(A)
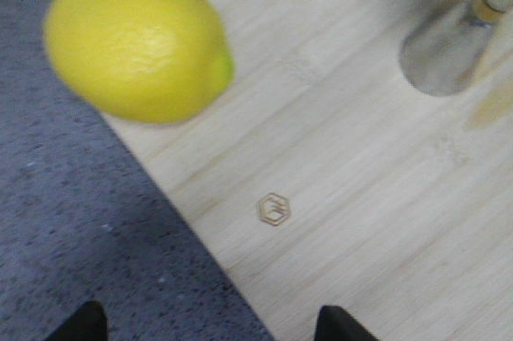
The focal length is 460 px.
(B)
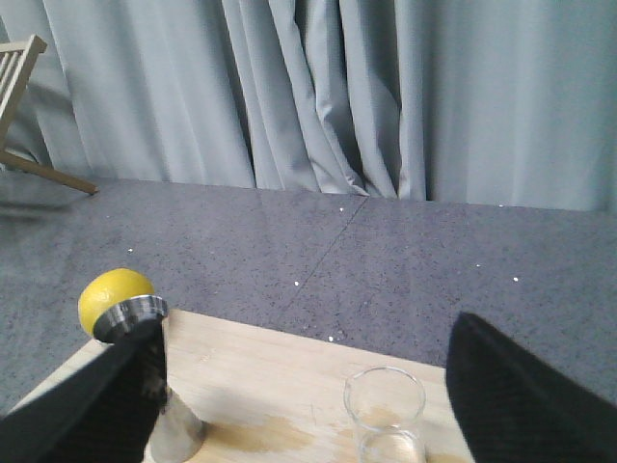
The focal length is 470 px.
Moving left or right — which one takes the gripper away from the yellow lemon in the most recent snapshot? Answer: right
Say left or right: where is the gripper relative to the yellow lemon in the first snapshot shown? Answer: right
